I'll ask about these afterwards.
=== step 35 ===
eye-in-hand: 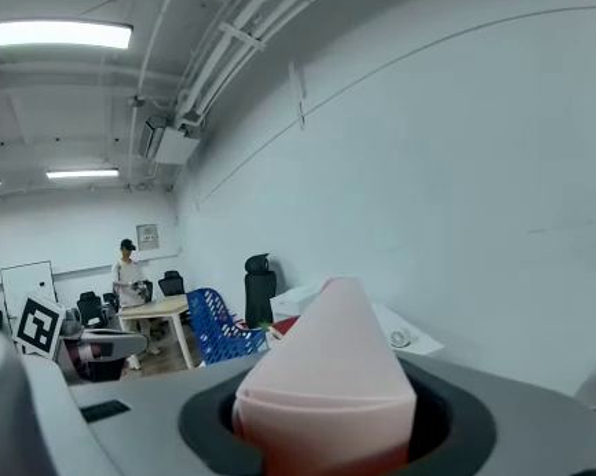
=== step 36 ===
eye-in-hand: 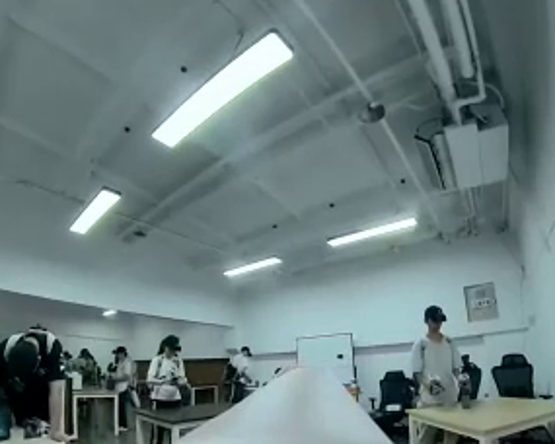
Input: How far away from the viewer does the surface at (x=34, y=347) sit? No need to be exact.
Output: 57 inches
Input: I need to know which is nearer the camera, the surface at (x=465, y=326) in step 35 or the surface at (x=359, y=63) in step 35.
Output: the surface at (x=465, y=326) in step 35
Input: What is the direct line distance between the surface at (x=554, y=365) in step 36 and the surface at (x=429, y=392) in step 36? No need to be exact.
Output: 63 inches
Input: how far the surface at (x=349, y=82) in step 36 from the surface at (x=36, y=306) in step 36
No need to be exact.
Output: 260 inches
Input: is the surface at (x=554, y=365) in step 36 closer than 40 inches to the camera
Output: no
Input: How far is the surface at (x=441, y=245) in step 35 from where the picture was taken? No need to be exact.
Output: 35 inches
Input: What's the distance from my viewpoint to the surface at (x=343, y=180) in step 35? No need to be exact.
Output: 51 inches
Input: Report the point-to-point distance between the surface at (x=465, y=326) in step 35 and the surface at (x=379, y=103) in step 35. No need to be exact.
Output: 54 inches
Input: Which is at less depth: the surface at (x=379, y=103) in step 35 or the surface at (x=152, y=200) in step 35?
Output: the surface at (x=379, y=103) in step 35
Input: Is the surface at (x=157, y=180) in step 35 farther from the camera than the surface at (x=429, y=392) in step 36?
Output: yes
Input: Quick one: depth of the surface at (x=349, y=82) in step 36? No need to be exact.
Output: 106 inches
